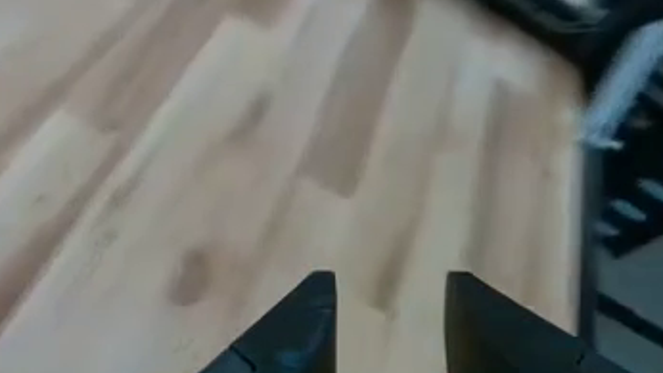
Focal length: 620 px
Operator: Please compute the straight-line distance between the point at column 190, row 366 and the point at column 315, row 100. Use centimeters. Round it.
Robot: Estimated: 21 cm.
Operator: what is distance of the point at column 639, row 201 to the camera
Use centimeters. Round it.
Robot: 72 cm from the camera.
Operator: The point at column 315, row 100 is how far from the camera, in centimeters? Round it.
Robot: Roughly 44 cm.
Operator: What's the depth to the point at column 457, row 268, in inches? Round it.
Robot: It's 16 in away.
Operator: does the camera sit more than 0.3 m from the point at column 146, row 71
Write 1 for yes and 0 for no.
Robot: 1
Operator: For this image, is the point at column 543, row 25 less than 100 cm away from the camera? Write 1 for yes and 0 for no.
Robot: 1
